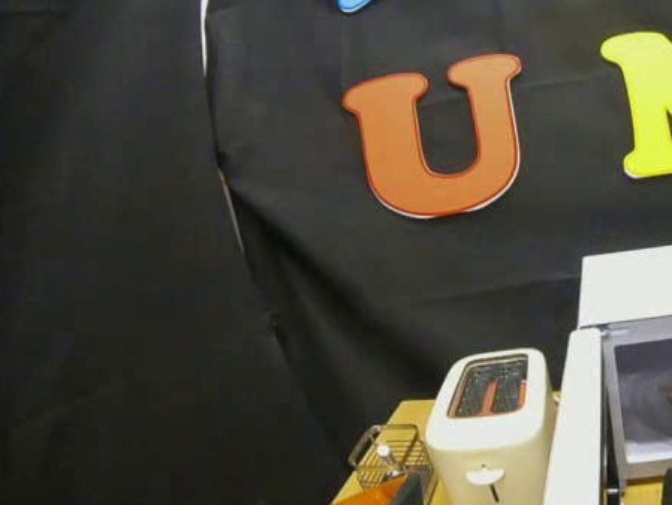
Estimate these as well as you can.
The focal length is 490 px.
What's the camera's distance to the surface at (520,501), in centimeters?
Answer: about 36.9cm
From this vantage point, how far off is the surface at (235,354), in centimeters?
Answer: about 81.3cm
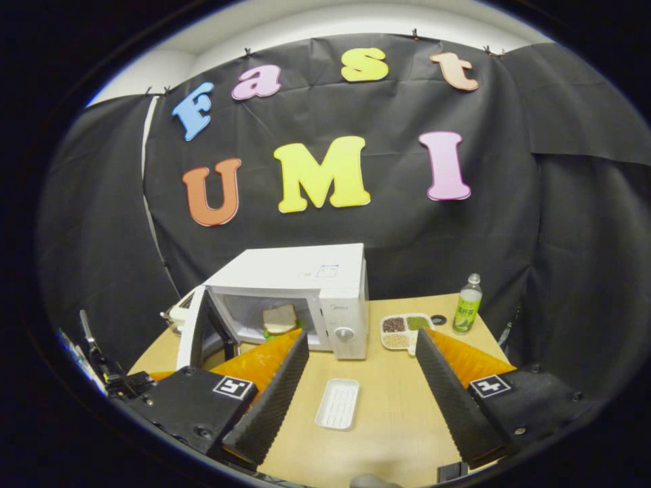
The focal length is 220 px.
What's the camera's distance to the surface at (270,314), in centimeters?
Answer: about 63.7cm
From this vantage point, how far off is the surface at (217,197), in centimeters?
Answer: about 88.2cm
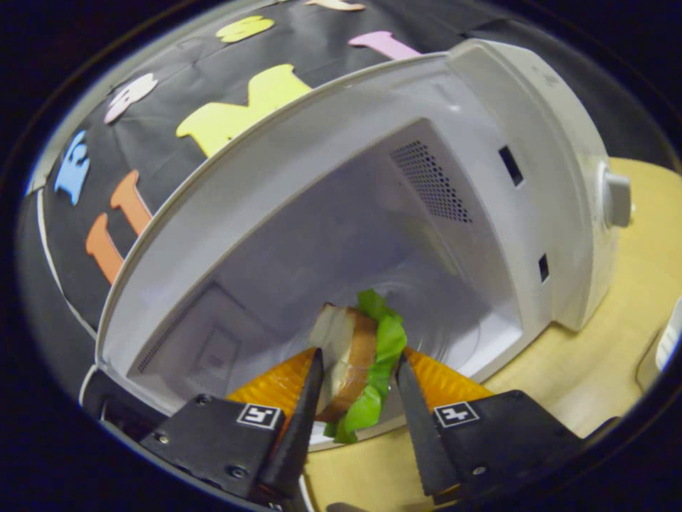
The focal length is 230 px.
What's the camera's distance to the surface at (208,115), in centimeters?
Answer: about 39.6cm
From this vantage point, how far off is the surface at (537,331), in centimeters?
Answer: about 13.6cm
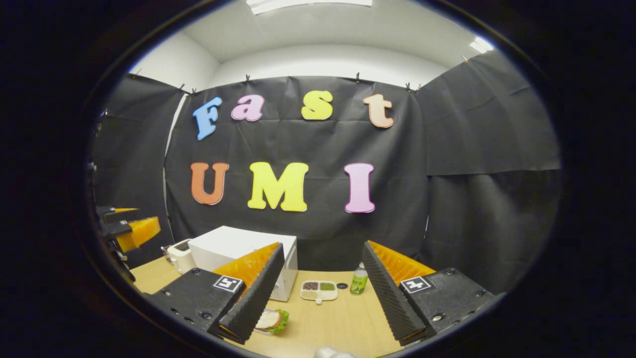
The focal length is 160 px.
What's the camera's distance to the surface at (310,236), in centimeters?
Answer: about 88.0cm
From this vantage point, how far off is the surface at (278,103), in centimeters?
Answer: about 90.4cm
